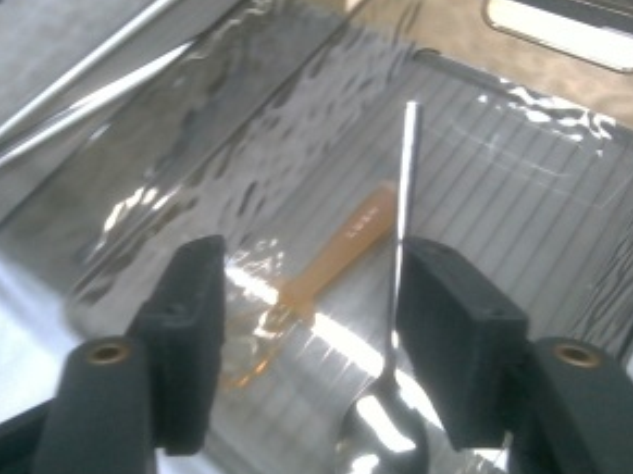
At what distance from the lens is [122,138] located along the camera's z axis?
20.8 centimetres

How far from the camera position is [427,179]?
0.27 m

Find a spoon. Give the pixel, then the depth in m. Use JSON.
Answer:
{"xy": [386, 416], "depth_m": 0.199}

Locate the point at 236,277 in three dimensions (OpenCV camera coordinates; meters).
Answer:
(-0.041, 0.021, 0.239)

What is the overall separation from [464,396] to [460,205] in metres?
0.19

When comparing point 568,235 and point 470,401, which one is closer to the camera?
point 470,401

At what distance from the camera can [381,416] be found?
19.9 centimetres

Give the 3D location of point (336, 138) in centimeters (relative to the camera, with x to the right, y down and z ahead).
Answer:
(1.1, -5.7, 27.6)

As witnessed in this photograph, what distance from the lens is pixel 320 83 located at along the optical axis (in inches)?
9.12

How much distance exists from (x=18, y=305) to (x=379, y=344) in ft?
0.62

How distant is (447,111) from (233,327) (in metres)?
0.18

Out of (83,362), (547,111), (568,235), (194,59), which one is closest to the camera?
(83,362)

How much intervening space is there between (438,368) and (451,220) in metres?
0.18

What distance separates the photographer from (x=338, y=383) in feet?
0.70

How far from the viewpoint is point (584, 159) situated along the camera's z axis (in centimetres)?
26.5

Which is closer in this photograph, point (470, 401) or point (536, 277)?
point (470, 401)

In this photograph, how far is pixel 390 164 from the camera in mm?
271

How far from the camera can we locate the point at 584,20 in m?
0.25
